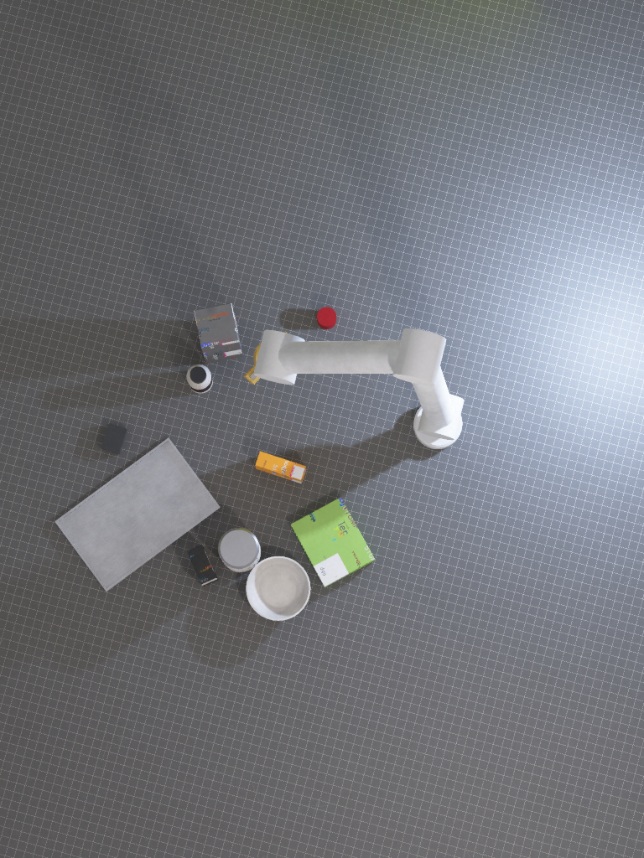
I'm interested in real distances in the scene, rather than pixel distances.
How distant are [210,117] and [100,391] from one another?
0.556 m

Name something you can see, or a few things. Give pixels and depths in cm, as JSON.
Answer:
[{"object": "can", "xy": [239, 550], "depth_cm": 461.2}, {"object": "box", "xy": [202, 565], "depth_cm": 463.7}]

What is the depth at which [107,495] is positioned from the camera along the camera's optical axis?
473.3 cm

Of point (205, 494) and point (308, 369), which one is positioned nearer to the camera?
point (308, 369)

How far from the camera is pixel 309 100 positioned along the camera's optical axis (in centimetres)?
481.8

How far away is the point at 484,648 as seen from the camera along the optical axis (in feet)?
15.418

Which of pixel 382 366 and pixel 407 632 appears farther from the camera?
pixel 407 632

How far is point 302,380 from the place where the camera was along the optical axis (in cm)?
475.8

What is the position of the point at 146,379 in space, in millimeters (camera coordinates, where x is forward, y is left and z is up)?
(4760, 326, 92)

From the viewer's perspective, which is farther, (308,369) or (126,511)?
(126,511)

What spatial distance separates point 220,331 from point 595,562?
81.7 centimetres

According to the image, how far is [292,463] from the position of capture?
467.3 cm

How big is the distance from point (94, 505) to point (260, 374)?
72.2cm

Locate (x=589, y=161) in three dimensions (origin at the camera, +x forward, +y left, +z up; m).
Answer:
(4.802, -0.501, 0.501)

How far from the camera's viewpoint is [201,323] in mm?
4560

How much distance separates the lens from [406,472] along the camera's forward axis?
473.7 centimetres

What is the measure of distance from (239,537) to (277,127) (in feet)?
2.585

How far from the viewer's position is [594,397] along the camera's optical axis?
4.751 meters
